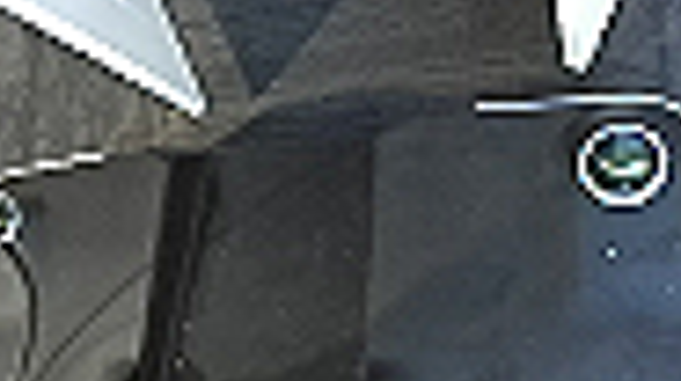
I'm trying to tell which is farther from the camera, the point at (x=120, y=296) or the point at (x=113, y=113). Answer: Farther: the point at (x=113, y=113)
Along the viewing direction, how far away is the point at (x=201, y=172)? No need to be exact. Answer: The point at (x=201, y=172) sits about 23 inches away.
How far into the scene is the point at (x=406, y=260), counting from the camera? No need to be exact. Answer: The camera is 18 inches from the point at (x=406, y=260).
